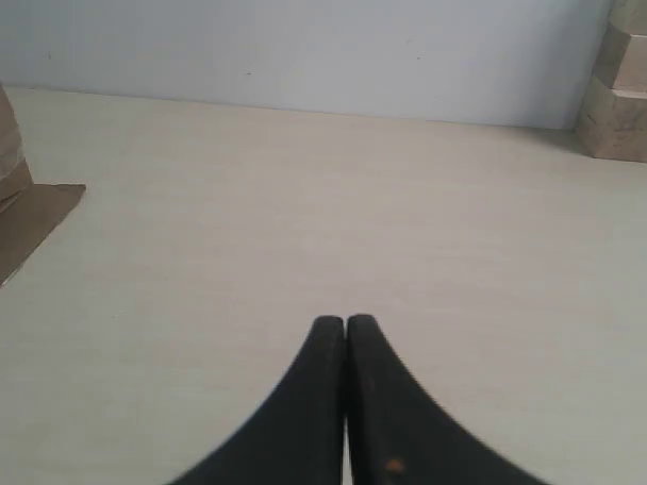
The separation between the fingertips and the box at (34, 208) measures 41.6 cm.
